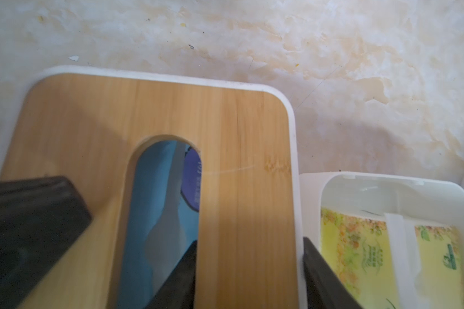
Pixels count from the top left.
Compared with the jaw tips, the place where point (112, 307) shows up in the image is lower.
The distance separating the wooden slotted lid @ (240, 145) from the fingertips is 2 in.
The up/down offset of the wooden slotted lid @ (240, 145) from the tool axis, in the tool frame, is 2 in up.
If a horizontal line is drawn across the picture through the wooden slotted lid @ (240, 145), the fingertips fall below it.
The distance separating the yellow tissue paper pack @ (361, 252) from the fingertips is 3 in.
